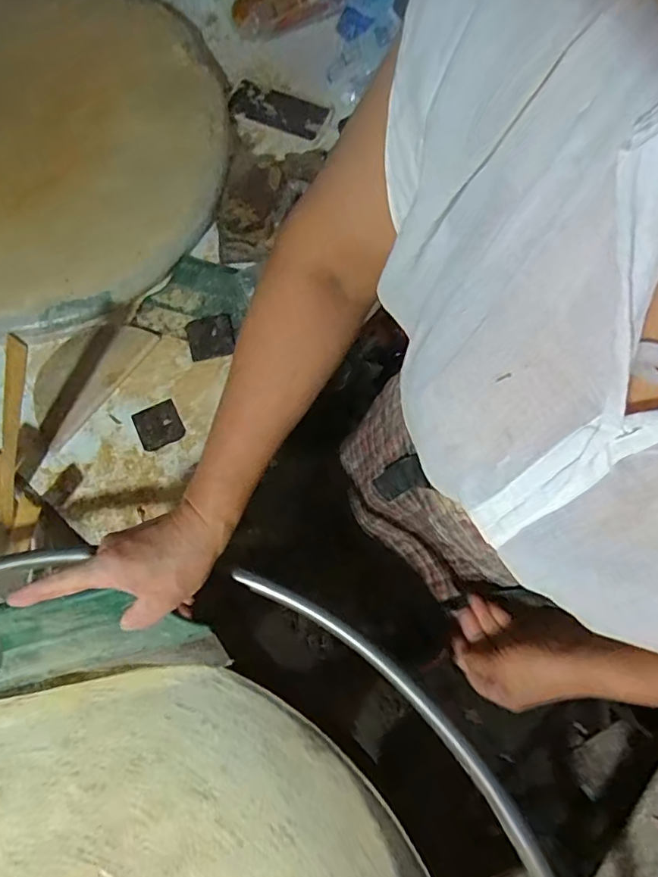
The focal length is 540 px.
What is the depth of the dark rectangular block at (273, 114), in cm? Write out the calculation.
Edges: (230, 94), (323, 125)
Physical size ≈ 15.8 cm
Apparent size = sqrt((323 - 230)^2 + (125 - 94)^2) = 98 px
Distance from the camera = focal length * physical size / apparent size = 540 * 15.8 / 98 = 87.1 cm
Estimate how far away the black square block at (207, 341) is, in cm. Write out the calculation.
Edges: (186, 341), (234, 331)
Physical size ≈ 7.0 cm
Apparent size = sqrt((234 - 186)^2 + (341 - 331)^2) = 49 px
Distance from the camera = focal length * physical size / apparent size = 540 * 7.0 / 49 = 77.1 cm
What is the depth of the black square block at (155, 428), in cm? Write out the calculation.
Edges: (138, 437), (180, 417)
Physical size ≈ 6.5 cm
Apparent size = sqrt((180 - 138)^2 + (437 - 417)^2) = 47 px
Distance from the camera = focal length * physical size / apparent size = 540 * 6.5 / 47 = 74.7 cm
